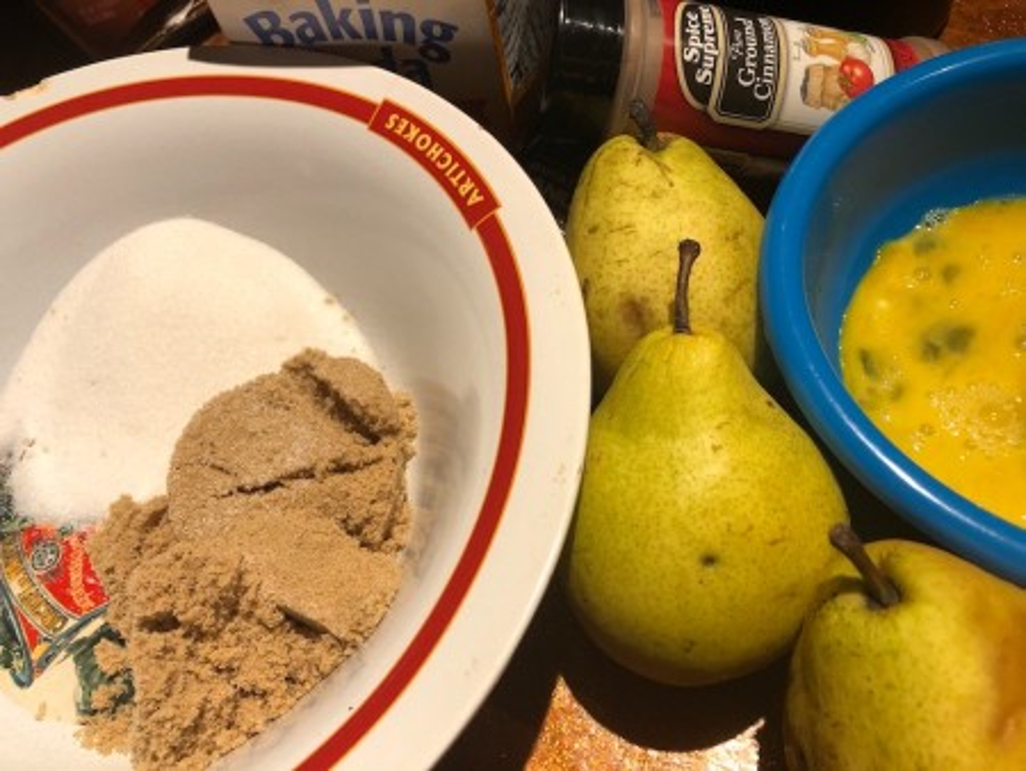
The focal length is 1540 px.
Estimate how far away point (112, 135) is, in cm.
45.8
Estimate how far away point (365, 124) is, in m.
0.436
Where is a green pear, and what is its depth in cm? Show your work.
Pixel: (696, 512)
Opposite edges: (691, 242), (701, 680)
Size in pixels = sqrt((701 - 691)^2 + (680 - 242)^2) = 438 px
True size: about 11.1 cm
Distance = focal length * true size / size in pixels = 1540 * 11.1 / 438 = 39.0 cm
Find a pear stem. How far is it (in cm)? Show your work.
Pixel: (682, 286)
Opposite edges: (680, 331), (689, 238)
Size in pixels = sqrt((689 - 680)^2 + (331 - 238)^2) = 93 px
True size: about 2.4 cm
Distance = focal length * true size / size in pixels = 1540 * 2.4 / 93 = 39.7 cm
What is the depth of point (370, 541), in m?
0.425
